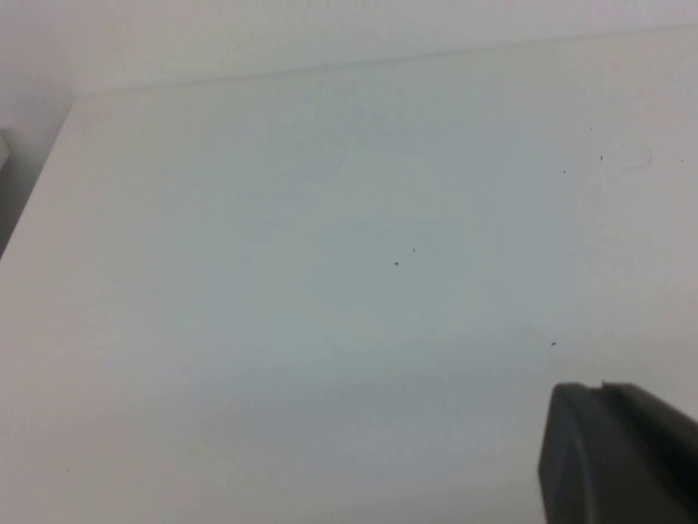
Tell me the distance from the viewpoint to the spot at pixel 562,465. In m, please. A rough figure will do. About 0.11 metres.
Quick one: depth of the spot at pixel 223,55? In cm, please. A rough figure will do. Depth: 58 centimetres.
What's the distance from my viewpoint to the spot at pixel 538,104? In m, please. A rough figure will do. Depth: 0.50 metres.
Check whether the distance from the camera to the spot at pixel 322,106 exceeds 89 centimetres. no
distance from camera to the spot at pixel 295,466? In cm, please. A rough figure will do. About 28 centimetres from the camera.
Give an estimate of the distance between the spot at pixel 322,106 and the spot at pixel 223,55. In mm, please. They're about 111 millimetres apart.
